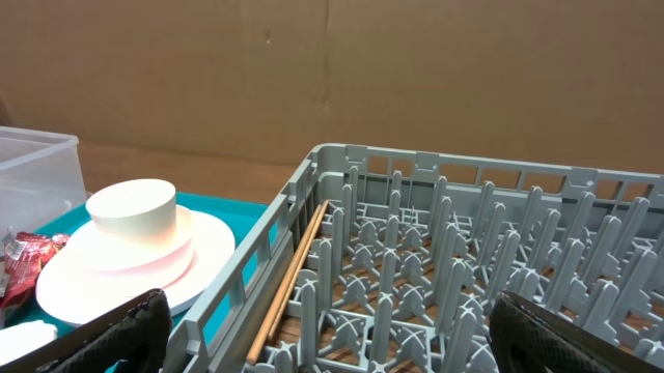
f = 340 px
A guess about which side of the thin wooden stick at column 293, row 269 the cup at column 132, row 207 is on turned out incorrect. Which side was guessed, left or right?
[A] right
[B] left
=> A
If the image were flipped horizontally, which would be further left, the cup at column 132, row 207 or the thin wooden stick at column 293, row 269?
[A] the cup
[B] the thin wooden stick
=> B
